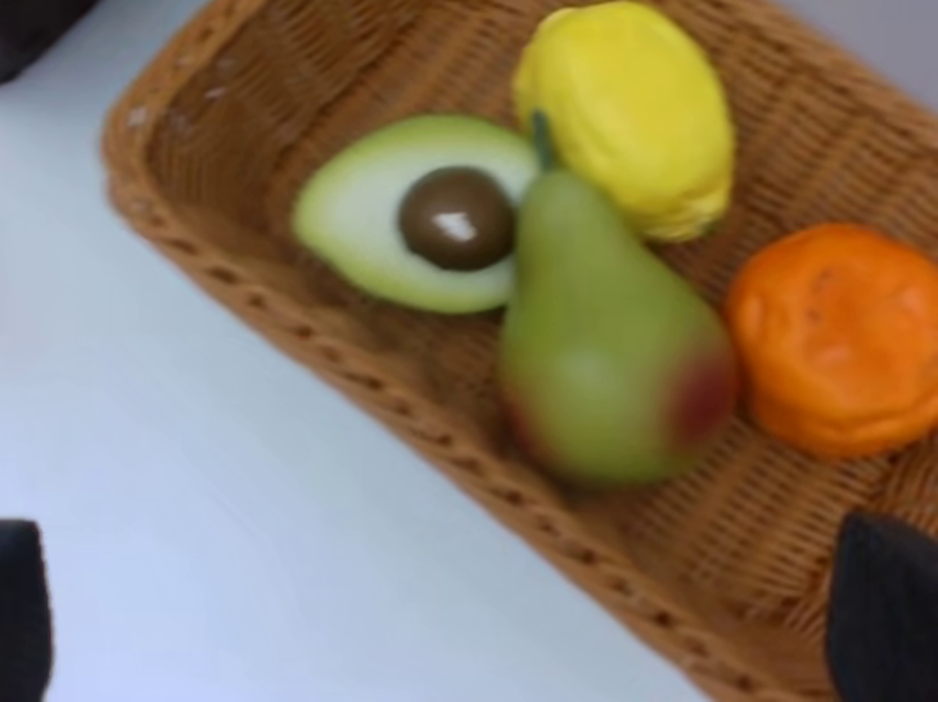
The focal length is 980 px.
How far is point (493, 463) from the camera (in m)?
0.278
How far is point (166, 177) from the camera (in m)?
0.300
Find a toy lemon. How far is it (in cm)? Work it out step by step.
Position in the image: (627, 89)
Edges: (541, 22), (729, 193)
Span in pixels = √((729 - 541)² + (193 - 22)²) = 254 px
Real span ≈ 8.2 cm
Distance from the camera = focal length × real span / span in pixels = 980 × 8.2 / 254 = 31.6 cm
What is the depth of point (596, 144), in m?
0.306
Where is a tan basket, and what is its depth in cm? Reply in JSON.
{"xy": [369, 22], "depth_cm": 35.8}
